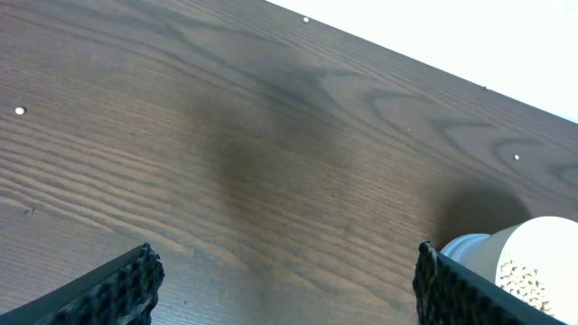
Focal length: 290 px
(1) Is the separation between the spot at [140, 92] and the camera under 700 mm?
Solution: yep
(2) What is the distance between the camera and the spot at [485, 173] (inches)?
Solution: 15.9 in
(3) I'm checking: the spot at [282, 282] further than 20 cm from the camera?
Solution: yep
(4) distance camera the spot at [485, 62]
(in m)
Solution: 0.419 m
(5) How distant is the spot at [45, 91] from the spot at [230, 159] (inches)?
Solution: 8.2 in
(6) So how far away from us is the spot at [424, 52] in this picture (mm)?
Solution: 431 mm
